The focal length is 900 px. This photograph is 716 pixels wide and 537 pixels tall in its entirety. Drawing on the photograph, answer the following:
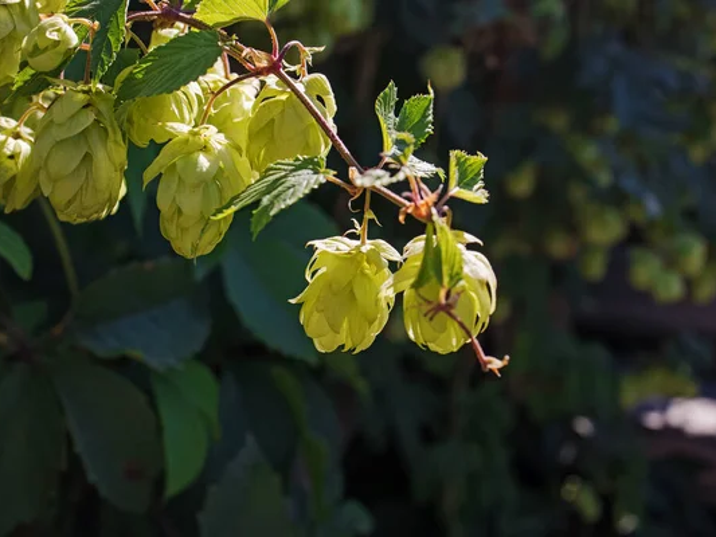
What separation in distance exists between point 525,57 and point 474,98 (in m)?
0.14

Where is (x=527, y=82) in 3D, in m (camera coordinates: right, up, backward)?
(0.29, 0.32, -1.57)

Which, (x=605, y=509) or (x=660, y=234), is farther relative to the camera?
(x=605, y=509)

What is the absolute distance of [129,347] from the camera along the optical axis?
80 centimetres

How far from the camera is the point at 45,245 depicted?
96 centimetres

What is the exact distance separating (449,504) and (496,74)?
0.80 metres

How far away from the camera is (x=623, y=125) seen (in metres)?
1.44

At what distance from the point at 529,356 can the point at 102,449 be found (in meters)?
1.13

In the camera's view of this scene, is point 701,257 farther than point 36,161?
Yes

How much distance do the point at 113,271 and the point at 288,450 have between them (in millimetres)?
314

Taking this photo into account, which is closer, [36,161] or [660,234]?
[36,161]

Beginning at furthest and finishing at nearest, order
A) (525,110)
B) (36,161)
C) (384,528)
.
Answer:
(384,528) > (525,110) > (36,161)

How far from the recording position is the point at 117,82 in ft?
1.23

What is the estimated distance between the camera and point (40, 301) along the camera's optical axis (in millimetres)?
893

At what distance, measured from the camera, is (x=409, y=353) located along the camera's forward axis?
174 cm

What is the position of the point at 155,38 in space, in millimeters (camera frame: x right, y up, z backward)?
(-94, 107, -417)

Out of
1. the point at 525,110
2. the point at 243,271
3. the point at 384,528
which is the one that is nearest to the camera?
the point at 243,271

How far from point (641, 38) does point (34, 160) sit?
5.60 feet

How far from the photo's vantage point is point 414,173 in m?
0.35

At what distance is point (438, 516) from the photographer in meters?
1.77

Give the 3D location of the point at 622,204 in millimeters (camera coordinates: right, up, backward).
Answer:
(472, 114, -1613)

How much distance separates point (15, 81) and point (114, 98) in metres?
0.06

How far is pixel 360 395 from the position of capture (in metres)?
1.48
